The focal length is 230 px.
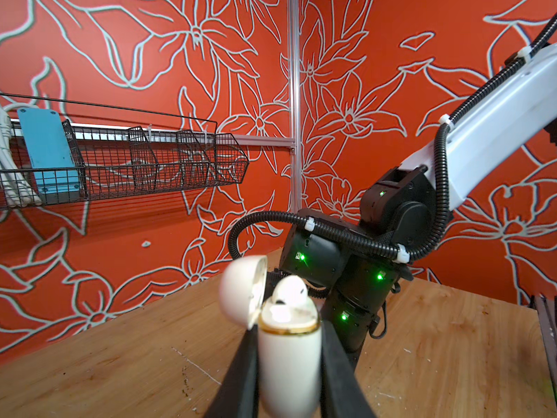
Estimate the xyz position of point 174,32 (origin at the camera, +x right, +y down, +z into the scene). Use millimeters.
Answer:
(-269, -427, 601)

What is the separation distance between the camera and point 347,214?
0.870 m

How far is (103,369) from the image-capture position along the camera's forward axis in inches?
16.53

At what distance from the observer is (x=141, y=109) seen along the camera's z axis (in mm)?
571

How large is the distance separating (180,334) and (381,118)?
30.41 inches

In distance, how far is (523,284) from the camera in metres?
0.563

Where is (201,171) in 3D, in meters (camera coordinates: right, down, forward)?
(-0.217, -0.100, 0.673)

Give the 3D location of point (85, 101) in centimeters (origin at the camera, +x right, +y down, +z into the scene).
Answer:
(-40.1, -20.9, 49.6)

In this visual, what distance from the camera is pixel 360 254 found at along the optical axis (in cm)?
24.7

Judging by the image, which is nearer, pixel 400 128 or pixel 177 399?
pixel 177 399

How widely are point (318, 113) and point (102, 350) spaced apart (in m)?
0.880

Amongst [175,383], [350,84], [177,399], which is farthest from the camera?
[350,84]

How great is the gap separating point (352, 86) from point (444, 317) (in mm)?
680

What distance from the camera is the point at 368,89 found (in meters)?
0.744

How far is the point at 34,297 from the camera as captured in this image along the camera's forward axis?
1.595 feet

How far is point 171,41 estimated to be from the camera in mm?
597

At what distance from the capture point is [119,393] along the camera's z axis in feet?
1.228

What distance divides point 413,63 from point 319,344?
807 millimetres

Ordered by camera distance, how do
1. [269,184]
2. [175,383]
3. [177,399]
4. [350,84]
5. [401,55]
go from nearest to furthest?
[177,399] → [175,383] → [401,55] → [350,84] → [269,184]

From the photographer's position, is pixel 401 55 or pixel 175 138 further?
pixel 401 55

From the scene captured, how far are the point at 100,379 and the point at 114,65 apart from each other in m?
0.575

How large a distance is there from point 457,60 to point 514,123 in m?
0.518

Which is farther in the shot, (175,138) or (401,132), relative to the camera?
(401,132)
